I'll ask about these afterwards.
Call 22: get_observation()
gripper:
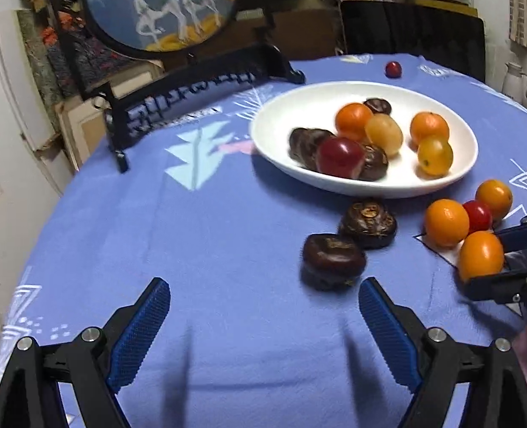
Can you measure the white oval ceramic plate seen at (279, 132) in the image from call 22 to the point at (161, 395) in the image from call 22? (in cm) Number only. 28.4
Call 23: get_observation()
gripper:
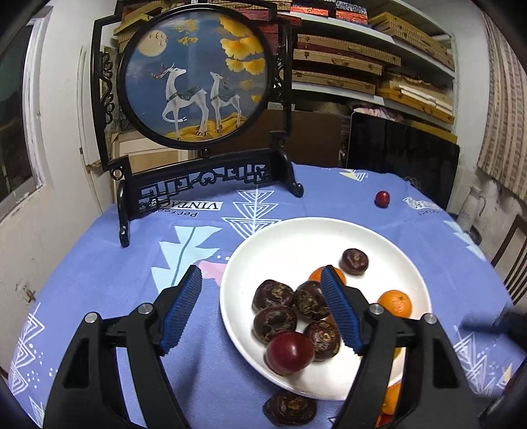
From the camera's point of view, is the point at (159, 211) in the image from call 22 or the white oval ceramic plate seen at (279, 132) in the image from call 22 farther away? white oval ceramic plate seen at (279, 132) in the image from call 22
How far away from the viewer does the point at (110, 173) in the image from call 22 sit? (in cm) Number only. 35.3
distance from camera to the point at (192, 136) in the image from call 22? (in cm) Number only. 36.9
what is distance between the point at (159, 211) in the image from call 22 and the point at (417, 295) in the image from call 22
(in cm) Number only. 24.4
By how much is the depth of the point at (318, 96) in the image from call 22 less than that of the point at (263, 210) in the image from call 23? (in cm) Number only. 5.7
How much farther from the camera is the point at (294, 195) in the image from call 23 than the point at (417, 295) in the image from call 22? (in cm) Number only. 31.4
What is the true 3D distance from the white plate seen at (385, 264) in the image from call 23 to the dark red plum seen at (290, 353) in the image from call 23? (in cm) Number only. 20.5
